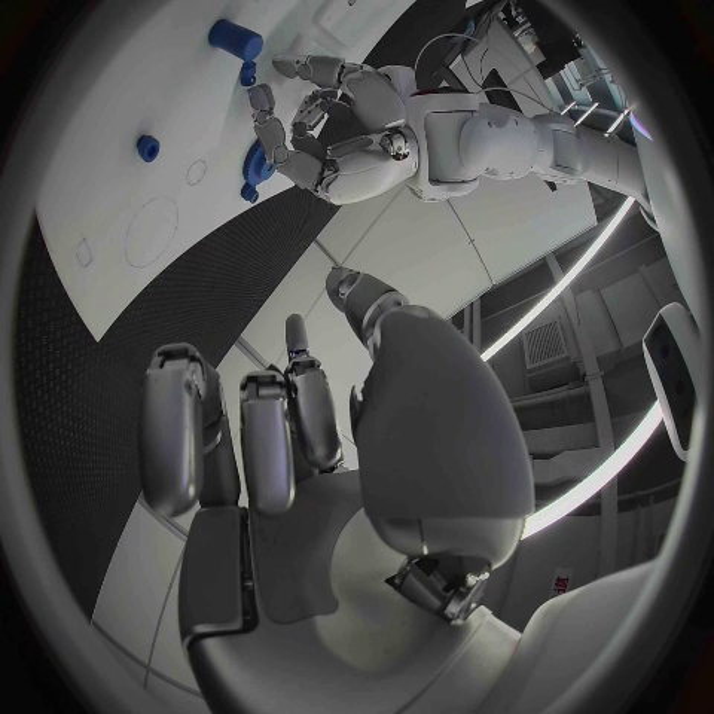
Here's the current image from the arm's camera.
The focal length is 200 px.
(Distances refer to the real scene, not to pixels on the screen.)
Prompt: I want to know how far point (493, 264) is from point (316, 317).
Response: About 1.432 m apart.

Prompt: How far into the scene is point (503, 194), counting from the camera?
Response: 1.052 m or so.

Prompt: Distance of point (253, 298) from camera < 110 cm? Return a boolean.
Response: true

